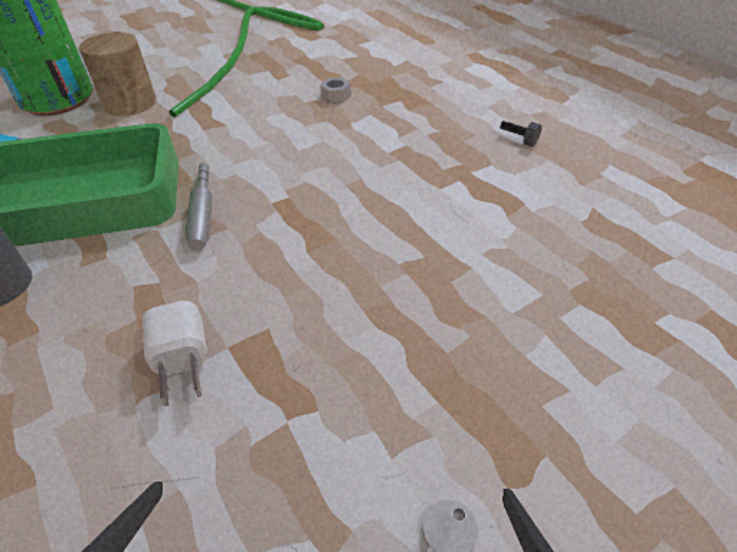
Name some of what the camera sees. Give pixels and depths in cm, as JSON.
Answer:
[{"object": "charger", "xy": [174, 342], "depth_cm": 21.2}, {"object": "nut", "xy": [336, 89], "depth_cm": 37.6}, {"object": "cylinder", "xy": [118, 72], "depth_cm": 35.6}, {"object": "can", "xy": [41, 58], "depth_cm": 35.1}, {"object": "tray", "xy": [87, 174], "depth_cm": 32.4}, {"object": "bolt", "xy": [527, 134], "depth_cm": 33.0}]

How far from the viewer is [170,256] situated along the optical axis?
27.6 cm

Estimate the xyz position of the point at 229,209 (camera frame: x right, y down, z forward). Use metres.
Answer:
(-0.080, -0.038, 0.302)

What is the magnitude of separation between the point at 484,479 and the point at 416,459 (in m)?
0.025

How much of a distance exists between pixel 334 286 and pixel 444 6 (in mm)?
376

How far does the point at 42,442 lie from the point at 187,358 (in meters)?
0.062

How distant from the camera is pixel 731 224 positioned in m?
0.283

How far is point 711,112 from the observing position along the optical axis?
14.26 inches

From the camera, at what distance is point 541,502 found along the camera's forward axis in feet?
0.607

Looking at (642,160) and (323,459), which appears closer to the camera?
(323,459)

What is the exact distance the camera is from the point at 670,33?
1.434 ft

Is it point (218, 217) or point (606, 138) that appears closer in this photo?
point (218, 217)

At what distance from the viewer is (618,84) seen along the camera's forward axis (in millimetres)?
393

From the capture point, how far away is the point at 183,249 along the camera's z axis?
11.01 inches

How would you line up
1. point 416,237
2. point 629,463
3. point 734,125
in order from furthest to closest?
point 734,125
point 416,237
point 629,463

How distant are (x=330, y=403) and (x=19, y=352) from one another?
0.143 m

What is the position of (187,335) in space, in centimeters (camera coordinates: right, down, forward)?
(-7.3, 2.4, 21.4)

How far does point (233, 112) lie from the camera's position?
378 mm
